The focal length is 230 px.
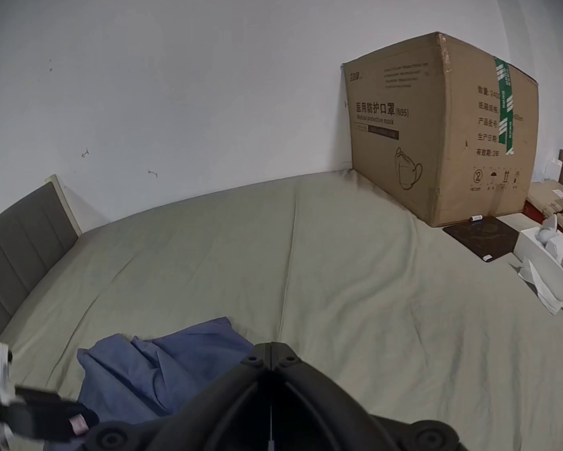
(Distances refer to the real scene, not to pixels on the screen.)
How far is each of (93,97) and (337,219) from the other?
1.172m

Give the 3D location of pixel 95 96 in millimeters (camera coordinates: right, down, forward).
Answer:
(-828, -625, 719)

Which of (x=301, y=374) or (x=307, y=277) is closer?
(x=301, y=374)

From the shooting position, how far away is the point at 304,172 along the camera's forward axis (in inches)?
41.50

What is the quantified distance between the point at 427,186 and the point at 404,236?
0.555 feet

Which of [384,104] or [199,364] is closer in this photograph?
[199,364]

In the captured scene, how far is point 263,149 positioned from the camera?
97.8 cm

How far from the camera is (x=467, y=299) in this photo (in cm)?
31.2

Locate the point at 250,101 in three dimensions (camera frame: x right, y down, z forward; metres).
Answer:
(-0.124, -0.522, 0.878)

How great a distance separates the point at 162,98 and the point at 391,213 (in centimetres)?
97.7

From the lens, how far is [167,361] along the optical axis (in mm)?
267

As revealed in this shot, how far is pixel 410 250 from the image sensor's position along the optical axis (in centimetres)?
45.7

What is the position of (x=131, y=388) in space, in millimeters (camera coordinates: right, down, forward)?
(-217, 230, 225)

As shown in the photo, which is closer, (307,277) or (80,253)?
(307,277)

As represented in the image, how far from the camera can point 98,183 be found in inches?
35.51

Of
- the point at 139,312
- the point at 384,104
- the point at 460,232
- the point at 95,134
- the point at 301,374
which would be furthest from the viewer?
the point at 95,134

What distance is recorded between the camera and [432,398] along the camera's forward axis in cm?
19.1

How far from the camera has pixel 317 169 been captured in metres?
1.053

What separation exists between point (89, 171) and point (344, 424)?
51.73 inches

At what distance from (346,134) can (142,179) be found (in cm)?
96.8

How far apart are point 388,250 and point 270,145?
2.324 ft

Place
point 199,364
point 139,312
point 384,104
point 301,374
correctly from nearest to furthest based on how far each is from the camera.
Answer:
1. point 301,374
2. point 199,364
3. point 139,312
4. point 384,104

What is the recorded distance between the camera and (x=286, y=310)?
1.194ft
